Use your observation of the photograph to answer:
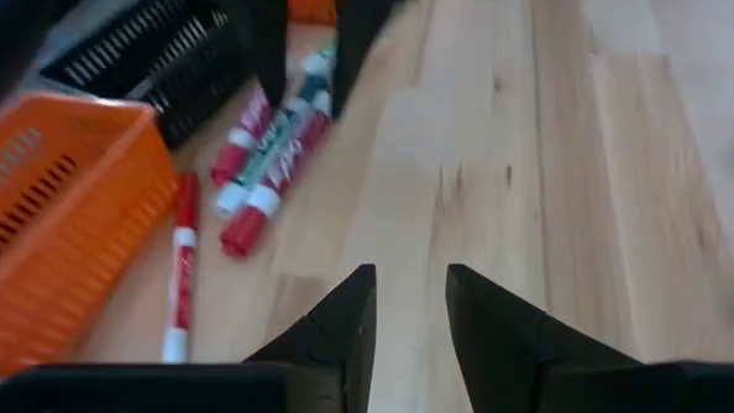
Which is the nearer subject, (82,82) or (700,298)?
(700,298)

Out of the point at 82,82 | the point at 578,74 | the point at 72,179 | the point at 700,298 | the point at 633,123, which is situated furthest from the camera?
the point at 82,82

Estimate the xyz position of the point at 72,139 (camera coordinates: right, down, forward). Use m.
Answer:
(-0.198, -0.045, 0.273)

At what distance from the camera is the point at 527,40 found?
28.3 cm

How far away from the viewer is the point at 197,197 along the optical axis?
254mm

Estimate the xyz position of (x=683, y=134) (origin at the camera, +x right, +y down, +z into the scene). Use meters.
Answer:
(0.170, -0.039, 0.208)

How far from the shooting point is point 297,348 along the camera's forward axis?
0.062m

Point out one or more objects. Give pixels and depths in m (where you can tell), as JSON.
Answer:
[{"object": "black bin", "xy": [153, 57], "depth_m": 0.345}, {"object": "lone red marker", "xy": [178, 267], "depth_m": 0.214}, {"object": "orange bin", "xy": [54, 212]}]

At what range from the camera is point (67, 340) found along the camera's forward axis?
0.668 feet

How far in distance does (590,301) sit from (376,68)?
0.698 feet

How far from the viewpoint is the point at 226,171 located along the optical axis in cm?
24.3

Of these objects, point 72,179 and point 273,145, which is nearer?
point 273,145

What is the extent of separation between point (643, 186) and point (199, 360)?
0.765ft

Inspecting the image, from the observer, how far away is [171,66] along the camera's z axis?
0.831ft

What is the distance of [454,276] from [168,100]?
237mm

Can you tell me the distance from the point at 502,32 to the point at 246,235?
23.2 centimetres

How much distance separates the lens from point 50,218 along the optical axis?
0.598 feet

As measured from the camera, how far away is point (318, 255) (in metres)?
0.210
